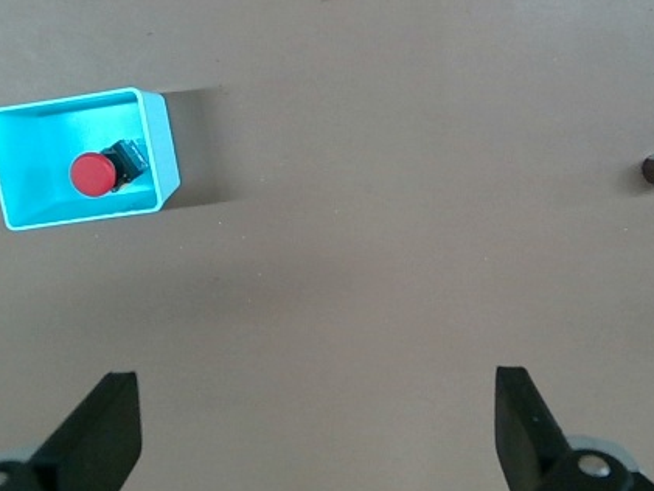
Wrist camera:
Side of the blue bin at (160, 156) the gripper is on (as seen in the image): right
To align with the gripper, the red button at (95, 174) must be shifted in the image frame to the right.
